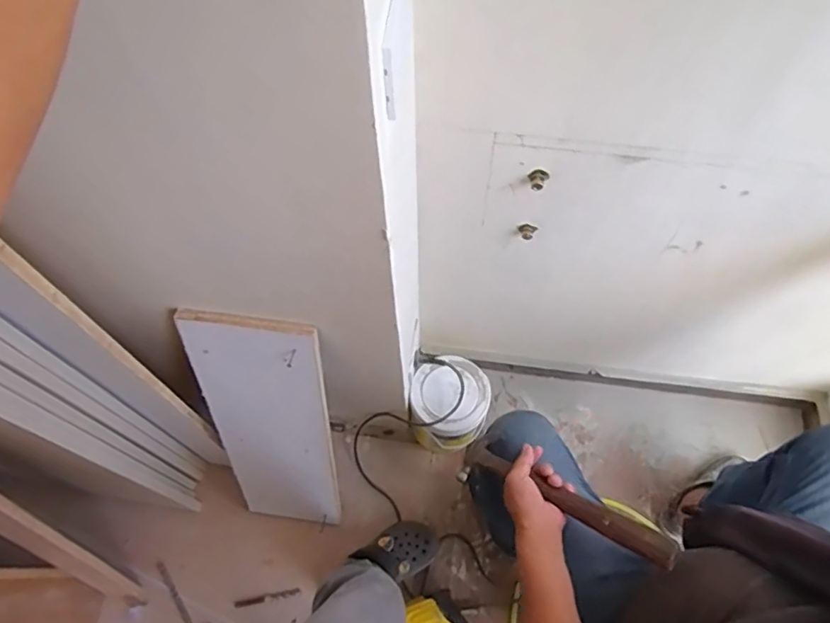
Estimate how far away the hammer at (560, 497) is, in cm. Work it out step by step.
Edge pixels: (468, 448), (675, 555)
True span across the view ~ 33.2 cm
Span in pixels = sqrt((675 - 468)**2 + (555 - 448)**2) = 233 px
Focal length ~ 560 px
Depth = focal length * true span / span in pixels = 560 * 33.2 / 233 = 79.8 cm
